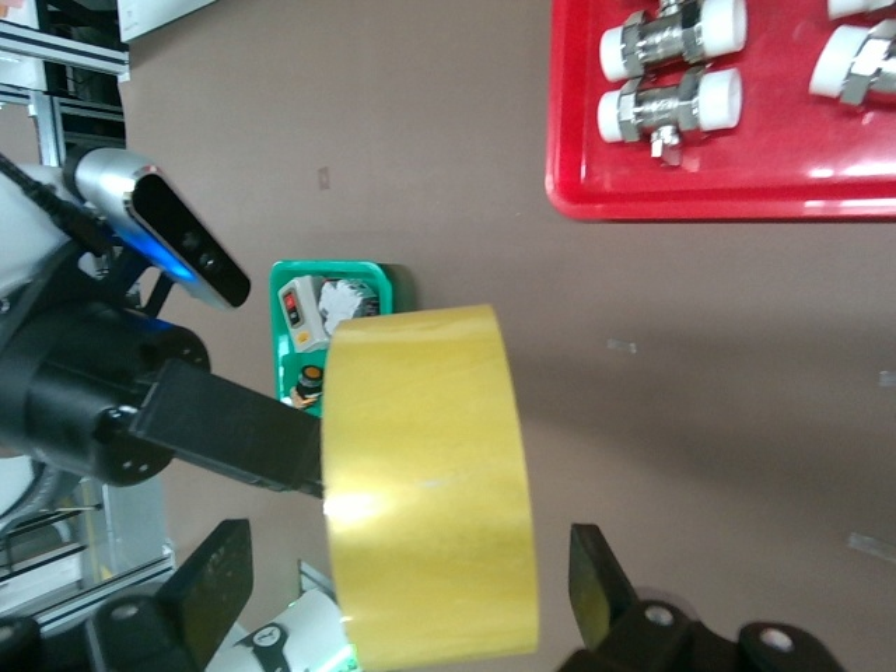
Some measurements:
The axial distance from the jaws to the red tray near (804,157) is 25.1 cm.
To be in line with the red tray near (804,157), the fingertips should slide 27.4 cm right.
The TCP must translate sideways to align with the tape near (427,510), by 0.5 cm right.
